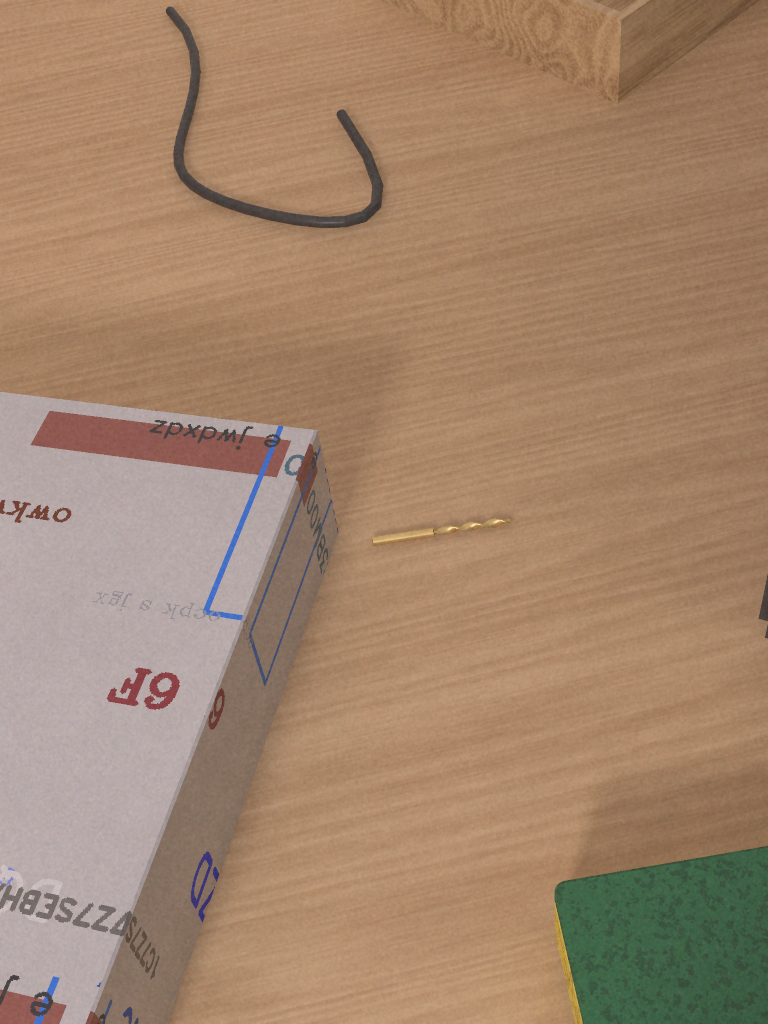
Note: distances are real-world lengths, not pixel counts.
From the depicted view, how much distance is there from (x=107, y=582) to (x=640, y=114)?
0.36 m

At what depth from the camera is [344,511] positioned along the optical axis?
1.552 feet

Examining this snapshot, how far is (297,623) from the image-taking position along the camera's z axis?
1.416 ft

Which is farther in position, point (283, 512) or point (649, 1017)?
point (283, 512)

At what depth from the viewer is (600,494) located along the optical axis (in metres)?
0.47

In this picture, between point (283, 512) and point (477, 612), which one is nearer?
point (283, 512)

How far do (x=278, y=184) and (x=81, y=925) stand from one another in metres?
0.37

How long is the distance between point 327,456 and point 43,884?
8.09 inches

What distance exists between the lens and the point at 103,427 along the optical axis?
1.427ft

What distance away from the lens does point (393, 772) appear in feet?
1.33

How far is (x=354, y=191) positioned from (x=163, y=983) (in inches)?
14.29

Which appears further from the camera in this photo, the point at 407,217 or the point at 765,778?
the point at 407,217

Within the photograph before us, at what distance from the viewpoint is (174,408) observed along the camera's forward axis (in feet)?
1.69

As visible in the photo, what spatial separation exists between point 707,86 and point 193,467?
0.34m

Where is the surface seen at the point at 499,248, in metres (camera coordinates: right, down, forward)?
(0.049, -0.111, 0.557)

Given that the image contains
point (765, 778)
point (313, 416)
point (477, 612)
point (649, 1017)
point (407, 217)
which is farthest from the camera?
point (407, 217)

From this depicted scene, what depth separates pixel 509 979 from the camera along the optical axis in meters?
0.36

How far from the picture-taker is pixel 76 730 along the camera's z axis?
1.185ft

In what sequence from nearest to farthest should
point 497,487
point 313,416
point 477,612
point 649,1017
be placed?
point 649,1017 → point 477,612 → point 497,487 → point 313,416

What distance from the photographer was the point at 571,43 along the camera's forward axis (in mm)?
612

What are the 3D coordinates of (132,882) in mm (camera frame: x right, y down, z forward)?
(-63, 93, 331)

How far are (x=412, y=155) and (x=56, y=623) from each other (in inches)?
12.35

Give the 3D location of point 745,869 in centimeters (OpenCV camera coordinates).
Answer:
(9.4, 9.3, 34.4)
